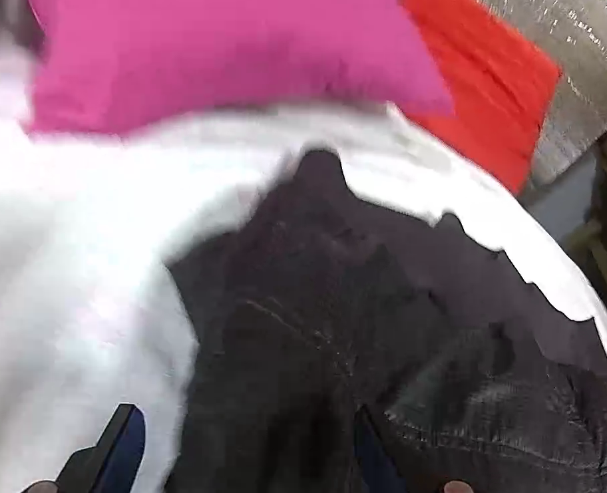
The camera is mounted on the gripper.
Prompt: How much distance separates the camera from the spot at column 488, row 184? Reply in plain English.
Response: From the lens, the spot at column 488, row 184 is about 22.8 in away.

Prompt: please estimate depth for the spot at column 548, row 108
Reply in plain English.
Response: The spot at column 548, row 108 lies at roughly 28.6 in from the camera.

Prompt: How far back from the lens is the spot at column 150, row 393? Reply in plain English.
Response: The spot at column 150, row 393 appears at a camera distance of 6.3 in.

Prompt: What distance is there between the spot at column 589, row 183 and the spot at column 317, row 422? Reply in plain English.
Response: As the crow flies, the spot at column 589, row 183 to the spot at column 317, row 422 is 43.4 in.

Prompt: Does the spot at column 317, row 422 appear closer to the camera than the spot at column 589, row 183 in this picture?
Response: yes

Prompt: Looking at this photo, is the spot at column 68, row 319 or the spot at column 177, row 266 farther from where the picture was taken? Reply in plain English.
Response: Of the two, the spot at column 68, row 319 and the spot at column 177, row 266, the farther is the spot at column 177, row 266.

